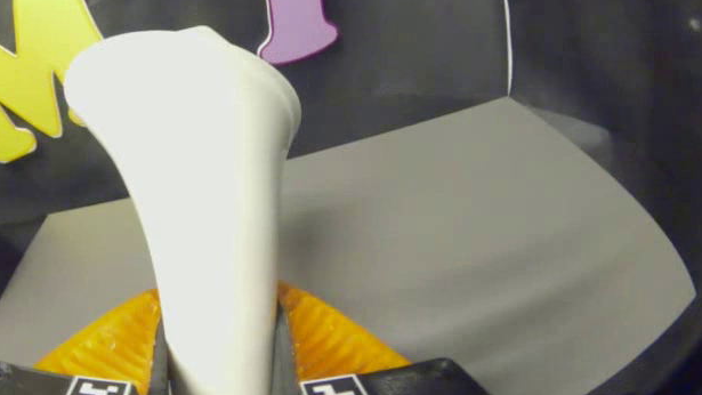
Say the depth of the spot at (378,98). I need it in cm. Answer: Measured from the camera, the spot at (378,98) is 67.4 cm away.
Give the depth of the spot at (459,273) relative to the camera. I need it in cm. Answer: The range from the camera to the spot at (459,273) is 20.0 cm.
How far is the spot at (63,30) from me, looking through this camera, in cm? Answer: The spot at (63,30) lies at roughly 36.1 cm from the camera.
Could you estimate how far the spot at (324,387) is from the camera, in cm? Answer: The estimated depth of the spot at (324,387) from the camera is 7.7 cm.
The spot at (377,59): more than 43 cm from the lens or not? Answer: yes
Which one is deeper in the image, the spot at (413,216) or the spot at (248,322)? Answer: Between the spot at (248,322) and the spot at (413,216), the one lying at greater depth is the spot at (413,216).
